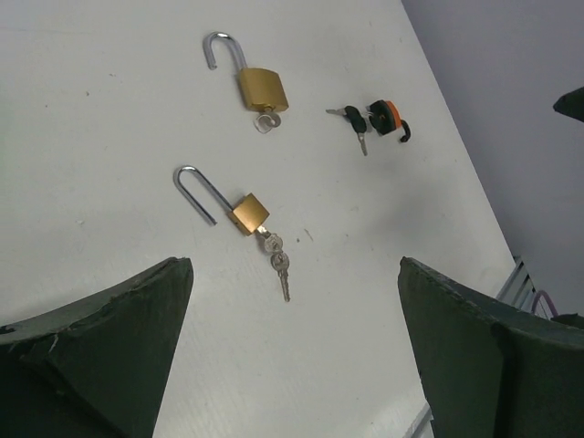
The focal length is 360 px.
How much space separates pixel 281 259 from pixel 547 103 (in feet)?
1.963

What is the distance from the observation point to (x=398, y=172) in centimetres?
50.4

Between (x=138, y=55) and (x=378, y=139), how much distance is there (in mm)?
319

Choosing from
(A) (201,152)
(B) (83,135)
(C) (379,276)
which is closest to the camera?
(B) (83,135)

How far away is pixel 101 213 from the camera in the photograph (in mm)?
242

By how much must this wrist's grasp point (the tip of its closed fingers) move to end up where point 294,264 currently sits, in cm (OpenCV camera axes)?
(0.2, 2.1, 18.8)

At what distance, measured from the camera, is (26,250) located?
0.689ft

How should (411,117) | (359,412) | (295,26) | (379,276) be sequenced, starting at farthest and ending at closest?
(411,117) > (295,26) > (379,276) > (359,412)

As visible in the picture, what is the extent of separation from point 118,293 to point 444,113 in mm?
702

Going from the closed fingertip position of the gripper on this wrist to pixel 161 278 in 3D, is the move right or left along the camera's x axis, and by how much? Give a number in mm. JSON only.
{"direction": "left", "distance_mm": 44}

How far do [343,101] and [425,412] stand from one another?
0.387 meters

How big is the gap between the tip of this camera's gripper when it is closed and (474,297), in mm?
72

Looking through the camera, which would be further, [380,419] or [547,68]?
[547,68]

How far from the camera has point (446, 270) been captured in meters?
0.514

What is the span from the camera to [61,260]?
0.219 metres

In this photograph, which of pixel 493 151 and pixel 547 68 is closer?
pixel 547 68

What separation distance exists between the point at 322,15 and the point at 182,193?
359mm

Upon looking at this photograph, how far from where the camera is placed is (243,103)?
13.87 inches

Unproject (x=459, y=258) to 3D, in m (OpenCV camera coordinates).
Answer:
(0.258, 0.056, 0.550)

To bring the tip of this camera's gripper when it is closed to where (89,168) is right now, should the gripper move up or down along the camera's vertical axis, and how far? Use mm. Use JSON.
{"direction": "up", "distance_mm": 55}

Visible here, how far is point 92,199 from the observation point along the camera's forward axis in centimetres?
24.1

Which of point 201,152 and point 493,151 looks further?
point 493,151

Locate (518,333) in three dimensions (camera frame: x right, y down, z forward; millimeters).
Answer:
(46, 22, 72)

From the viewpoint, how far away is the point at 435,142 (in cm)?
61.1

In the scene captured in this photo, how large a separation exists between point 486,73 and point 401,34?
0.180m

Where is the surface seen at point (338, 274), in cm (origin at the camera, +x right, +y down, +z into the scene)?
(4.8, 5.4, 37.2)

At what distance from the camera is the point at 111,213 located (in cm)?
24.6
